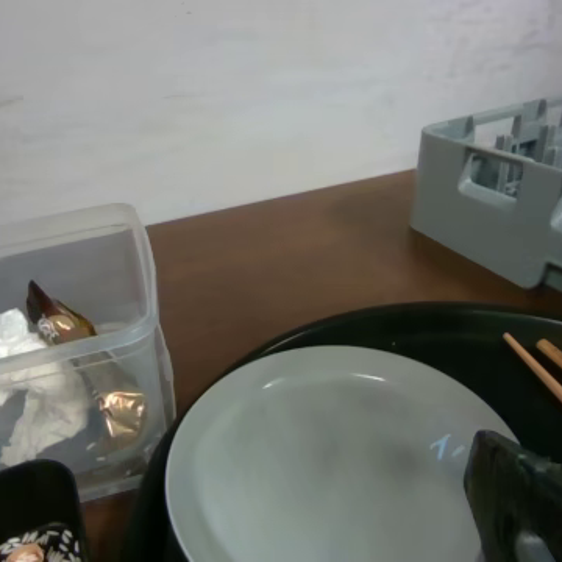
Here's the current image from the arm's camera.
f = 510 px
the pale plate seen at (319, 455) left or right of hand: right
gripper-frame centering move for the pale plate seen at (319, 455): 5.6 cm to the right and 14.9 cm down
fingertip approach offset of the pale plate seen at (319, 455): 15.1 cm
